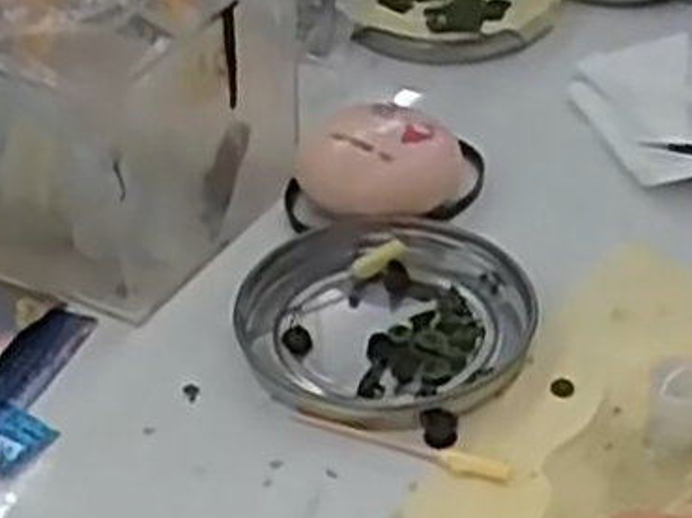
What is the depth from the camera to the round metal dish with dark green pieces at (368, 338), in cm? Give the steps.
Edge pixels: (232, 324), (538, 324)
True size across the line of sight: about 8.3 cm
Size in pixels = 538 - 232 = 306 px
Focal length: about 1370 px
Distance from the camera = focal length * true size / size in pixels = 1370 * 8.3 / 306 = 37.2 cm
